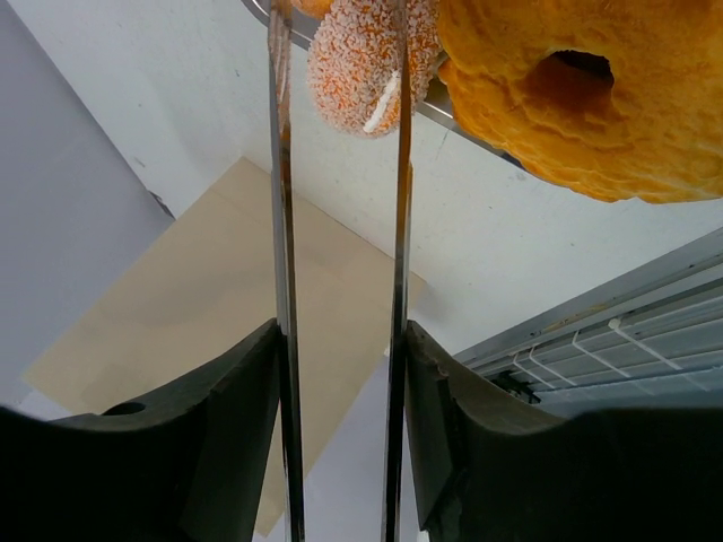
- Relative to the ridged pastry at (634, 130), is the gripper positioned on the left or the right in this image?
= left
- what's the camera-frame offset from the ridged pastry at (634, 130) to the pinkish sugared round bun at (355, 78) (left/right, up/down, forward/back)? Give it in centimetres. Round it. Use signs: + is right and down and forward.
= (-10, -4, 5)
